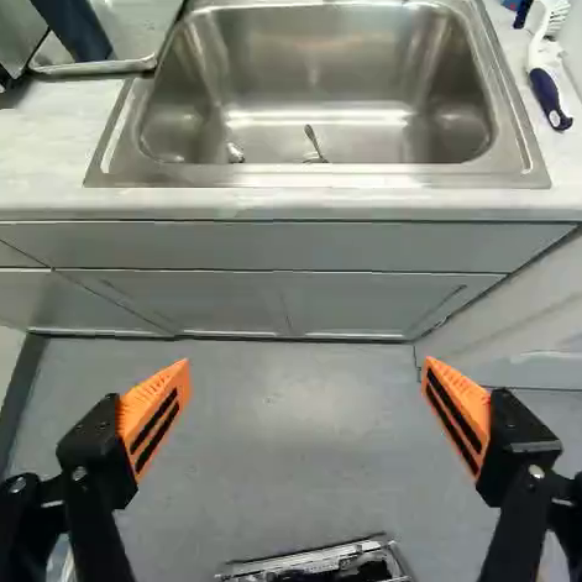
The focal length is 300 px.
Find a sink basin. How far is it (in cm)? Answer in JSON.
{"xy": [398, 83], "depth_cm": 64.0}
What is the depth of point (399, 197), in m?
0.375
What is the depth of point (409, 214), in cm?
38.9
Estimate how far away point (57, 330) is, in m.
1.059
